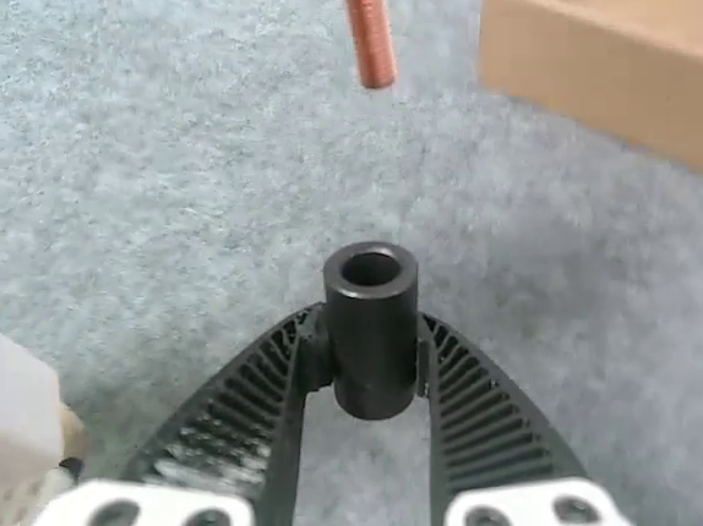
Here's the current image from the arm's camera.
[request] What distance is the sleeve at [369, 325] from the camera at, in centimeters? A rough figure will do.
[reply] 11 cm
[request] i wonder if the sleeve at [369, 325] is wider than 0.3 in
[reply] yes
